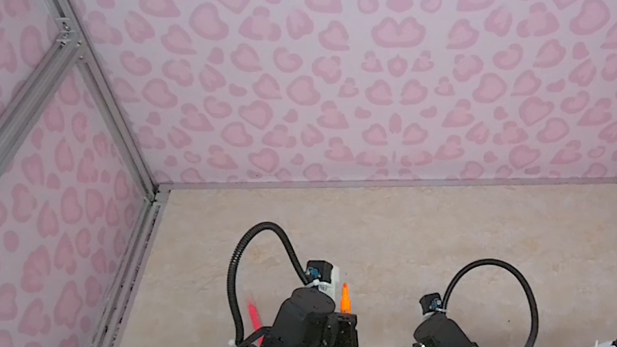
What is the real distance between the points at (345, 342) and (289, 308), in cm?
14.4
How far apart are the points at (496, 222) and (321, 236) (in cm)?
39.4
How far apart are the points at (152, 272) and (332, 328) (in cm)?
53.8
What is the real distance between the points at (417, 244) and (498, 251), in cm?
17.3
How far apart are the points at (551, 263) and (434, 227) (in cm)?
25.9
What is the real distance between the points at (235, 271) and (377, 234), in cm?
57.8
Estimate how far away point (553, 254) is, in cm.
110.6
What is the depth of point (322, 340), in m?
0.65
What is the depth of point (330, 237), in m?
1.14
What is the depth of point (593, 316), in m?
1.00
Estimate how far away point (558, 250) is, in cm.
110.9
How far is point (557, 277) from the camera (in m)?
1.06
